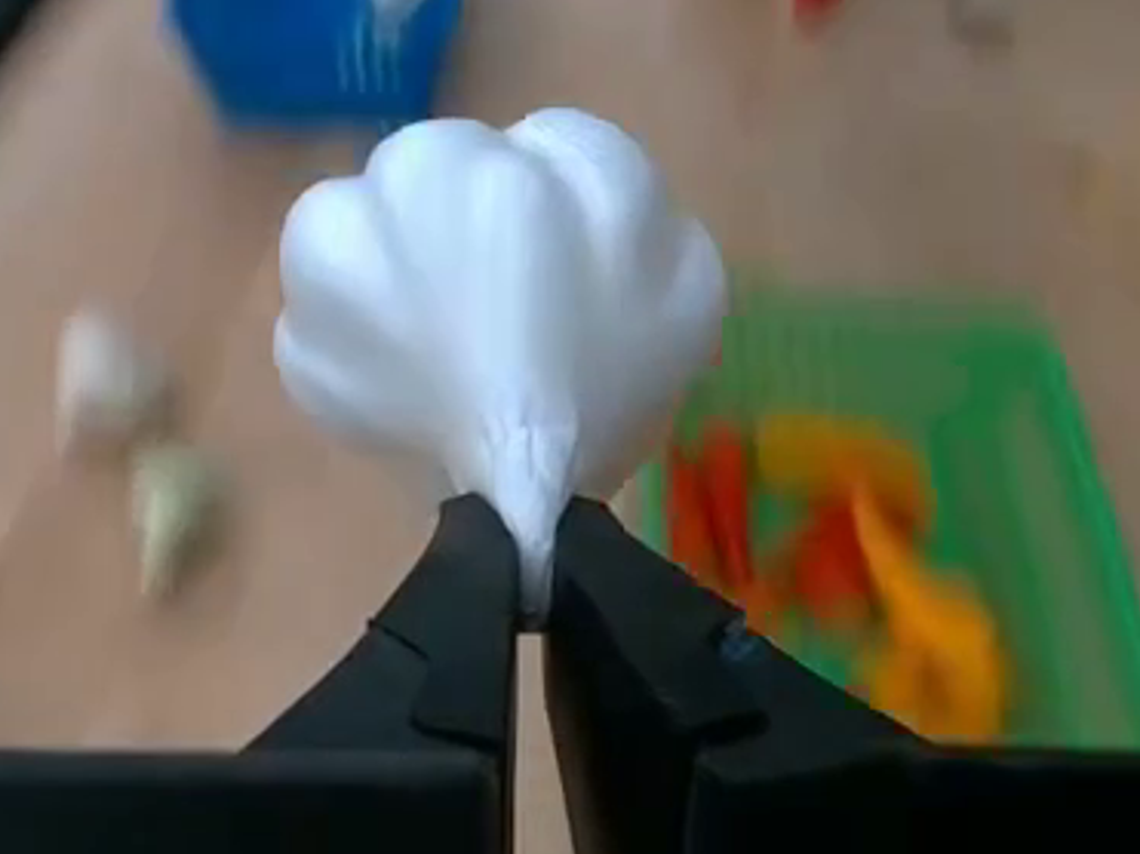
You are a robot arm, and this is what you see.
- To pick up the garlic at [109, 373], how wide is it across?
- roughly 0.033 meters
